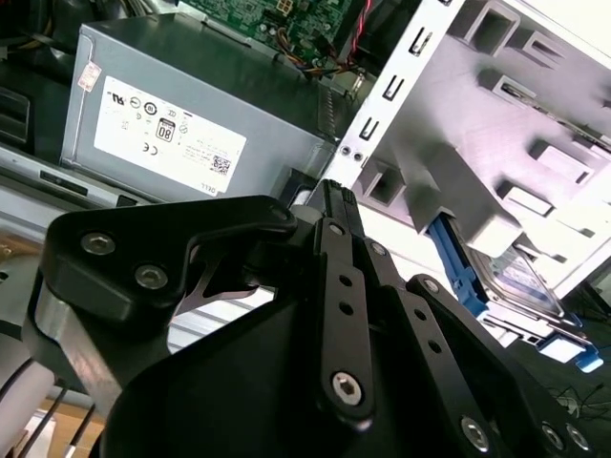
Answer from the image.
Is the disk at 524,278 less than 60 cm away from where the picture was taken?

Yes

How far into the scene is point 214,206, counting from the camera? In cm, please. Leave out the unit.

10.4

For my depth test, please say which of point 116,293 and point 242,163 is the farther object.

point 242,163

